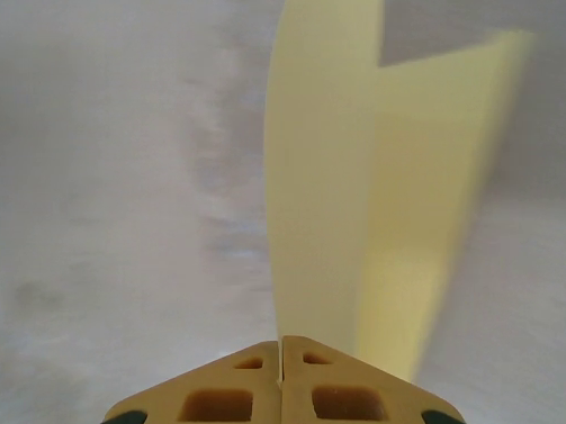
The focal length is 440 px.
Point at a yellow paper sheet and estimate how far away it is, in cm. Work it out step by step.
Pixel: (378, 151)
Endpoints: (267, 112), (479, 184)
Apparent size = √((479 - 267)² + (184 - 112)²) = 224 px
Real size ≈ 9.2 cm
Depth = focal length · real size / apparent size = 440 · 9.2 / 224 = 18.1 cm
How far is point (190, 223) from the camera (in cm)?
20.8
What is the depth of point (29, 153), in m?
0.244
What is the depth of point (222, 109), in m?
0.202
